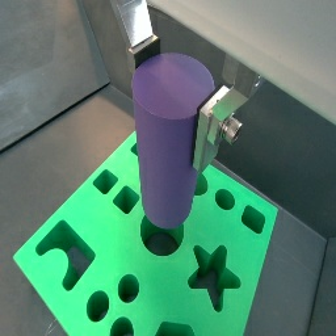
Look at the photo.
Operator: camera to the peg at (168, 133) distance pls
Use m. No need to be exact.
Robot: 0.11
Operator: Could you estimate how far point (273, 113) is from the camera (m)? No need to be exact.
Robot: 0.29
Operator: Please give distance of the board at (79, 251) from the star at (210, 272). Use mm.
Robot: 179
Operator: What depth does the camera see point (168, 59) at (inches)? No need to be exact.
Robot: 5
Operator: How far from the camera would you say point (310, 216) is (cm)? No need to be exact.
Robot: 31
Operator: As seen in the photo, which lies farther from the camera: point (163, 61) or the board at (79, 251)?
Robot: board at (79, 251)
